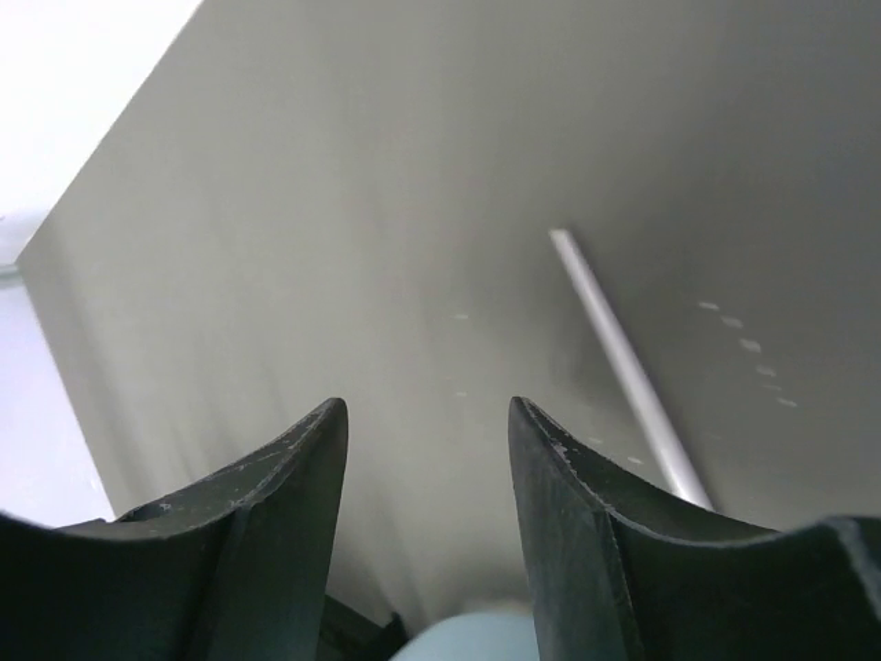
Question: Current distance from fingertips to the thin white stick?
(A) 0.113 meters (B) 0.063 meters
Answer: (B) 0.063 meters

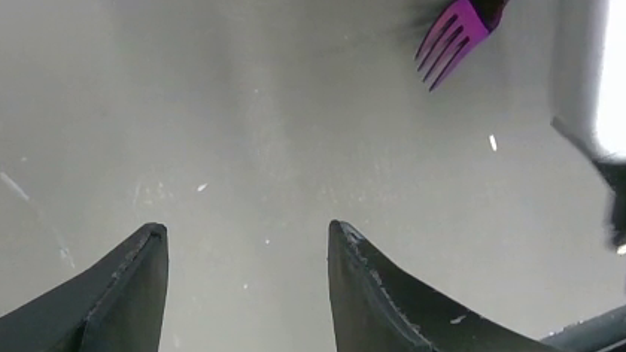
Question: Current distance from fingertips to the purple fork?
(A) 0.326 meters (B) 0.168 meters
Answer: (B) 0.168 meters

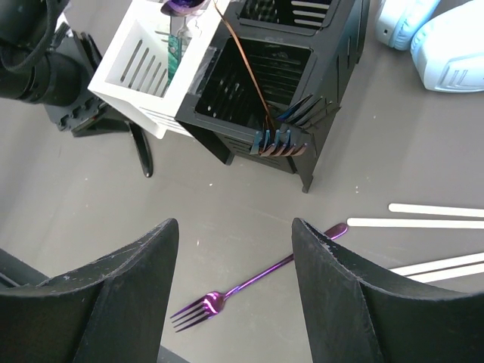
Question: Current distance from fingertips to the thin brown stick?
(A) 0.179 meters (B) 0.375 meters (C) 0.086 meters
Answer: (A) 0.179 meters

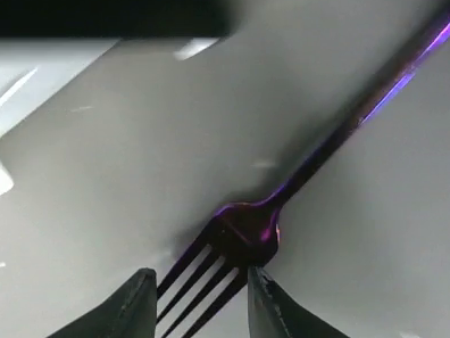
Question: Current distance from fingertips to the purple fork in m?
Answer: 0.019 meters

